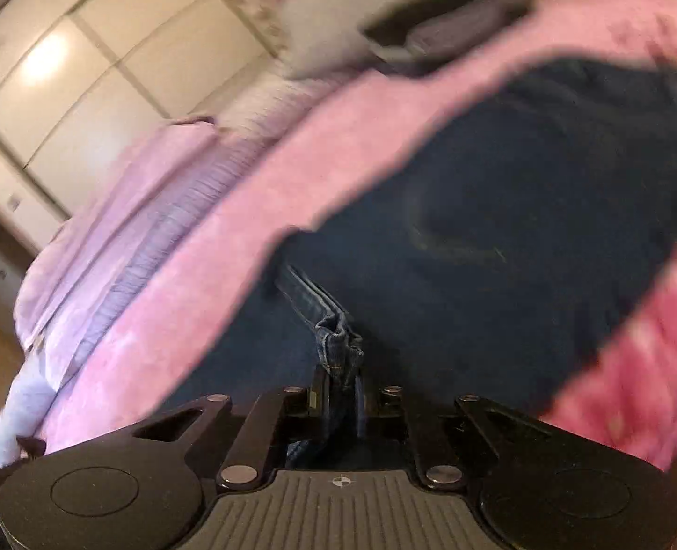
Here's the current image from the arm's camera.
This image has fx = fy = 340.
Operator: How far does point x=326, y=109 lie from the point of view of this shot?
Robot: From the viewpoint of this photo, point x=326, y=109 is 68.9 centimetres away.
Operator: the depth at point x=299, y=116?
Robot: In camera coordinates, point x=299, y=116 has a depth of 70.5 centimetres.
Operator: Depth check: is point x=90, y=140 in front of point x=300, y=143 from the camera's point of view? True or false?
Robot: False
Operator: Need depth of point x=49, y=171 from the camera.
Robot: Along the camera's viewing axis, point x=49, y=171 is 162.7 centimetres out.
